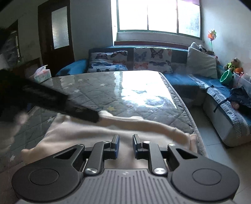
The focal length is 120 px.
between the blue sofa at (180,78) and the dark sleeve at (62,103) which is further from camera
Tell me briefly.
The blue sofa is deeper.
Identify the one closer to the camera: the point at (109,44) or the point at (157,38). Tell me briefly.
It looks like the point at (109,44) is nearer.
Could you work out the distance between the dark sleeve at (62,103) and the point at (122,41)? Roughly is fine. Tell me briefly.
My estimate is 2.3 meters.
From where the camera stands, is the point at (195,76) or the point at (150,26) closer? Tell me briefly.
The point at (195,76) is nearer the lens.
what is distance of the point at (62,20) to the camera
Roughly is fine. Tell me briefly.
Estimated at 1.7 meters.
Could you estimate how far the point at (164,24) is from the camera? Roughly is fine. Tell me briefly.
2.0 meters or so.
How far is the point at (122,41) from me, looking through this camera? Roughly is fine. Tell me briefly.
It's 2.0 meters away.
